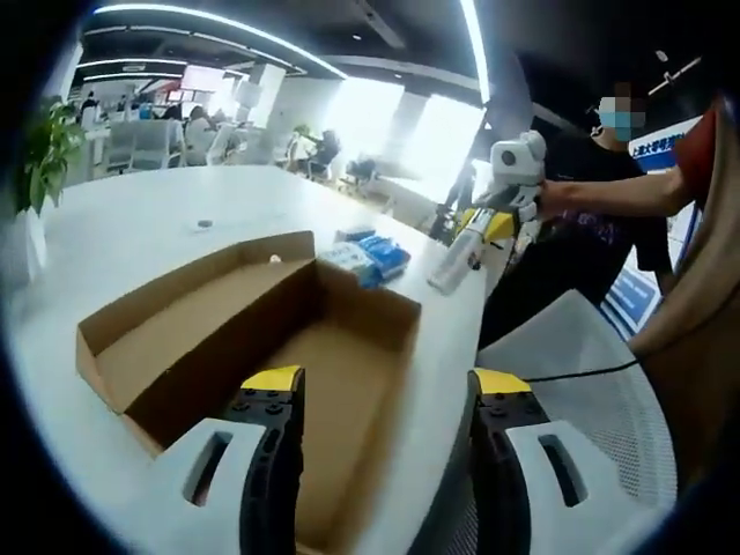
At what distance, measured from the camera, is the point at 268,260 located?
342 mm

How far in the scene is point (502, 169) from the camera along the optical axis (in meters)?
0.301

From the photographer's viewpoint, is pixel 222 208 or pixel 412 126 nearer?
pixel 222 208

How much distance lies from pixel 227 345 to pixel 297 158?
12.288ft

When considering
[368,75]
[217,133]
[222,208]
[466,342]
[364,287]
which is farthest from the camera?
[368,75]

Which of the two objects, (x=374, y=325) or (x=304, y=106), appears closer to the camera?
(x=374, y=325)

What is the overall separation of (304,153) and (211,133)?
1.793 meters

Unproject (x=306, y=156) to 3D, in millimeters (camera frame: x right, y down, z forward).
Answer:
(-1151, -1757, 3443)

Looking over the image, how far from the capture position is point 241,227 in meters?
0.485

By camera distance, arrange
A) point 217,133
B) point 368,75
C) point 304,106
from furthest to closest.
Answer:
1. point 304,106
2. point 368,75
3. point 217,133

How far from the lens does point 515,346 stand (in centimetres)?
33.7

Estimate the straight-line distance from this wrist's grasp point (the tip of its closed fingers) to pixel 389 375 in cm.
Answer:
19.4

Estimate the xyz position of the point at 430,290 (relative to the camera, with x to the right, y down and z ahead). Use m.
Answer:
(0.115, 0.050, 0.553)

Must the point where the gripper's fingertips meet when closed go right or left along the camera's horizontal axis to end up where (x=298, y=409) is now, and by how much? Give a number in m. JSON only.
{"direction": "left", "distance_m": 0.029}

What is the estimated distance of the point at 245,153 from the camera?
2723 millimetres

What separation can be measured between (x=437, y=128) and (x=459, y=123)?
1.563ft

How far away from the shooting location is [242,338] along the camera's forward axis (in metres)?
0.198

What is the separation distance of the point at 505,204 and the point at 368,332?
0.840ft

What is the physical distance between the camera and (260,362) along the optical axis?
239mm

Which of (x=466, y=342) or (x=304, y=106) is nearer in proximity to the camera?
(x=466, y=342)

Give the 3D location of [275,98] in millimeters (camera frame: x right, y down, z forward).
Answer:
(-2686, -4359, 4755)

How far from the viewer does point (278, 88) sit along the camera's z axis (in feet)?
15.015

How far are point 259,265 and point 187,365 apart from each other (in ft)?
0.731

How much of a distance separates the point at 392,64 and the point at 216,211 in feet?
16.087

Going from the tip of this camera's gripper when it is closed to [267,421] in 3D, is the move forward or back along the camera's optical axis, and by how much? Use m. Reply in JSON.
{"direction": "back", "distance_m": 0.061}

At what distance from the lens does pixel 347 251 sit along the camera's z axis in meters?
0.417

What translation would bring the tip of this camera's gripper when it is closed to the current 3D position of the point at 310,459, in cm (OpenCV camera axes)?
(-6.1, 12.1, 4.0)
